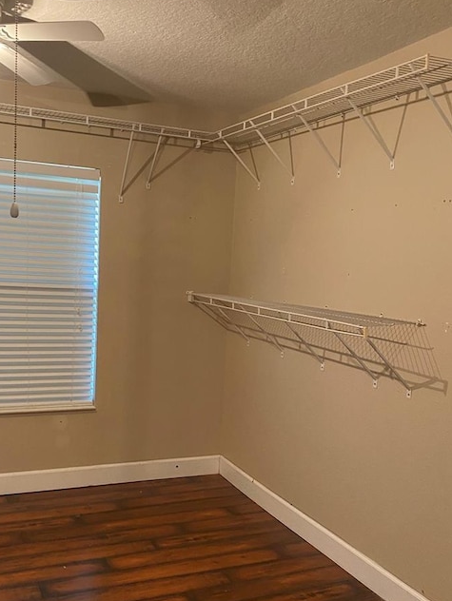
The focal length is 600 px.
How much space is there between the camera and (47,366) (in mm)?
3600

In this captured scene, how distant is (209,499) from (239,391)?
2.34ft

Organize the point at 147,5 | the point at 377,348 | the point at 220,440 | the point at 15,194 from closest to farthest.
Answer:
the point at 147,5 < the point at 377,348 < the point at 15,194 < the point at 220,440

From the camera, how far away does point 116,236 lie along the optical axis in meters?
3.68

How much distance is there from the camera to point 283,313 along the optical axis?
117 inches

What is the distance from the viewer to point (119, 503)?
3.48 meters

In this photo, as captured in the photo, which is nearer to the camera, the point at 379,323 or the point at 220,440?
the point at 379,323

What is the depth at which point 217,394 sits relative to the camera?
4.07 m

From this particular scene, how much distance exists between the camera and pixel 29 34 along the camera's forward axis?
2.09 metres

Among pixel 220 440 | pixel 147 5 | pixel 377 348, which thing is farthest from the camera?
pixel 220 440

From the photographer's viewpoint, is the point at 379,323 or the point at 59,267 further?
the point at 59,267

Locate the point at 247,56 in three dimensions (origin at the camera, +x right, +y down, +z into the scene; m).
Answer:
(0.10, -1.10, 2.77)

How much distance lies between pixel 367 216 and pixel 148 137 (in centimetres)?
158

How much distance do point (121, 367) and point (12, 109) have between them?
5.33 feet

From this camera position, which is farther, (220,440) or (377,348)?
(220,440)

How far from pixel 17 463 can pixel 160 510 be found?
3.02 ft

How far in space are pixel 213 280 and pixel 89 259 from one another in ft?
2.76

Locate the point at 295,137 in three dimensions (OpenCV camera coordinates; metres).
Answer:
(0.38, -0.90, 3.38)

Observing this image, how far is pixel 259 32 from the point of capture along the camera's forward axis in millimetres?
2468

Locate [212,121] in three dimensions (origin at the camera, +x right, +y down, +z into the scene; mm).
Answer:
(-88, -1150, 3899)

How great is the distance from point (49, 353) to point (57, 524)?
1015mm

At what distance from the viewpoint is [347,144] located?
2.97 meters

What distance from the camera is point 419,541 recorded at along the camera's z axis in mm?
2453
